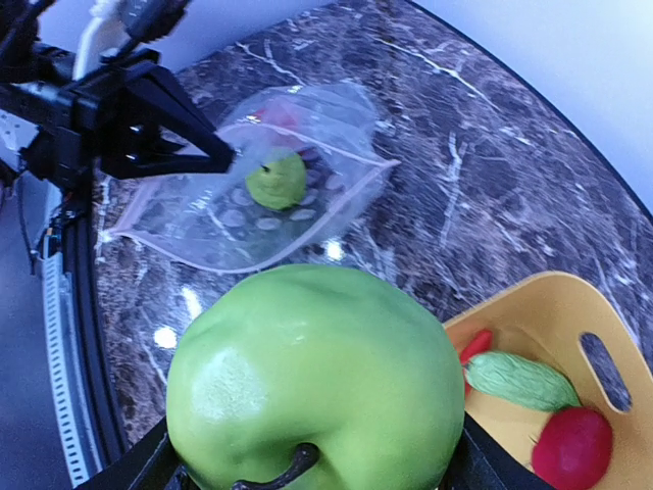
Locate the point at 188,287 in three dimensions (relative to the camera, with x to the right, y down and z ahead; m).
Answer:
(-0.155, 0.050, 0.400)

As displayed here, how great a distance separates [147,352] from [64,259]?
0.252 meters

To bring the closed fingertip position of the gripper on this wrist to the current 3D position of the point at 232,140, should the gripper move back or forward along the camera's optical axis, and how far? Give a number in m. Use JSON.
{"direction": "forward", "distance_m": 0.113}

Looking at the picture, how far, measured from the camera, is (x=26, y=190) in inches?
23.26

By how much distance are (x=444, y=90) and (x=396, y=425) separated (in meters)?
0.503

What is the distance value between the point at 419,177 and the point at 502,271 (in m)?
0.147

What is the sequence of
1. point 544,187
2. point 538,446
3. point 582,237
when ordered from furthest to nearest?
point 544,187, point 582,237, point 538,446

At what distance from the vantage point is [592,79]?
332 millimetres

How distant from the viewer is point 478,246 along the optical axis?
1.147 ft

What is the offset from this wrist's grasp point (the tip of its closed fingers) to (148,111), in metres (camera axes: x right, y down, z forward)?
(-0.096, -0.128, 0.079)

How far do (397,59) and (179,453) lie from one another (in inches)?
22.89

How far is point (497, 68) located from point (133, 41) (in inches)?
20.48

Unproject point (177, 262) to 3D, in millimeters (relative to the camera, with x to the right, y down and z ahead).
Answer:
(-177, 22, 419)

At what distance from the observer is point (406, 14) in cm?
56.3

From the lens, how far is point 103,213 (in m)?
0.491

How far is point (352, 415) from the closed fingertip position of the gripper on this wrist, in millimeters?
37

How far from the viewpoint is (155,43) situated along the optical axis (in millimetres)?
572

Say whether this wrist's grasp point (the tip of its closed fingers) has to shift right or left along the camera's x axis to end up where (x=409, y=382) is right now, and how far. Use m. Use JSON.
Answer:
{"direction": "right", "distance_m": 0.018}

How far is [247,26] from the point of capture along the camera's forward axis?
62.3 centimetres

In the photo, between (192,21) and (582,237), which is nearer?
(582,237)

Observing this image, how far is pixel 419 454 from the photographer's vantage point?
62 millimetres

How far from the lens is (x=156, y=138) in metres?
0.209

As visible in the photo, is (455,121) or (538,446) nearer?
(538,446)

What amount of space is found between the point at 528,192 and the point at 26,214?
87.8cm

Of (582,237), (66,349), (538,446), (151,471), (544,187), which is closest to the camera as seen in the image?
(151,471)

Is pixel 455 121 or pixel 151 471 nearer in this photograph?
pixel 151 471

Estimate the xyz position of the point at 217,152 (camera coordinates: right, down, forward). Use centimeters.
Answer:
(-6.0, -5.6, 20.1)
